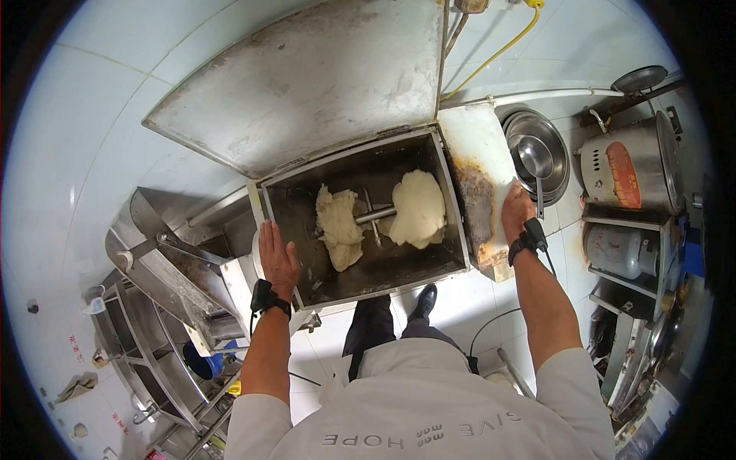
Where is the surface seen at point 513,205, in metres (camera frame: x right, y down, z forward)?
(0.317, -0.063, 0.410)

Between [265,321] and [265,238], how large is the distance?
194 mm

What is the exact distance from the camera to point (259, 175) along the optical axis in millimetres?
492

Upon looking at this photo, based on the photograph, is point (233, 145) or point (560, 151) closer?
point (233, 145)

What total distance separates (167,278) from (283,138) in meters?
0.559

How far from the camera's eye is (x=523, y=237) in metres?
0.366

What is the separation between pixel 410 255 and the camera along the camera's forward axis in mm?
754

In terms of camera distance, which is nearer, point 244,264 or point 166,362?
point 244,264

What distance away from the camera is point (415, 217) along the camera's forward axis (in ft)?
1.862

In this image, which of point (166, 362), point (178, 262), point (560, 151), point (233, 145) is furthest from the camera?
point (166, 362)

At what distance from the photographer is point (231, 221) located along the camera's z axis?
38.17 inches

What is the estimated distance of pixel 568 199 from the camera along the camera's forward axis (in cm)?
112.4

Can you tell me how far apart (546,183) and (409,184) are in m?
0.517

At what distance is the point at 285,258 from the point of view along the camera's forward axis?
19.42 inches

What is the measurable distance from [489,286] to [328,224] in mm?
1084

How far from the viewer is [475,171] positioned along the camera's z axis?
44.5 centimetres

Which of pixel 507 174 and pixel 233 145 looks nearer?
pixel 233 145

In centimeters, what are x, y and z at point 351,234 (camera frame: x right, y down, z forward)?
(-2.6, -0.4, 69.3)

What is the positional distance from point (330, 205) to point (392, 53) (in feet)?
1.637

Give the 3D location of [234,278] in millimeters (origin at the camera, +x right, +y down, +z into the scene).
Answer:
(-323, 111, 537)

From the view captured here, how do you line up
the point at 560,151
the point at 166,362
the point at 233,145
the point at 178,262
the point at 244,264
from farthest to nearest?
the point at 166,362, the point at 560,151, the point at 244,264, the point at 178,262, the point at 233,145

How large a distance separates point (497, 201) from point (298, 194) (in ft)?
1.810

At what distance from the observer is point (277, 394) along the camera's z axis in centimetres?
27.1
